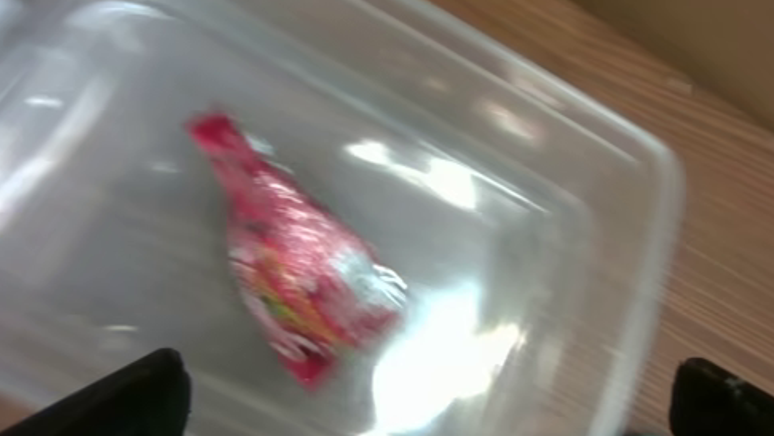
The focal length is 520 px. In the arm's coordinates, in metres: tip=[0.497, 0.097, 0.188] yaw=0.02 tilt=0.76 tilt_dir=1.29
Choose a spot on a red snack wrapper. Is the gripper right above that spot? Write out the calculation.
Red snack wrapper: at (323, 296)
Where the gripper would land: (335, 351)
Error right in the image ~ -0.007 m
Error up in the image ~ 0.026 m
Image right, in the arm's axes = (cos(yaw), sin(yaw)) = (cos(0.02), sin(0.02)) = (1.000, 0.020)
Image up, in the arm's axes = (-sin(yaw), cos(yaw)) = (-0.020, 1.000)
Move = error right * image right + error up * image up = -0.007 * (1.000, 0.020) + 0.026 * (-0.020, 1.000) = (-0.008, 0.026) m
New position = tip + move = (0.497, 0.097) + (-0.008, 0.026) = (0.489, 0.123) m
Length of the move = sqrt((-0.008)**2 + 0.026**2) = 0.027 m
Lined up (within 0.02 m)? 0.027 >= 0.02, so no
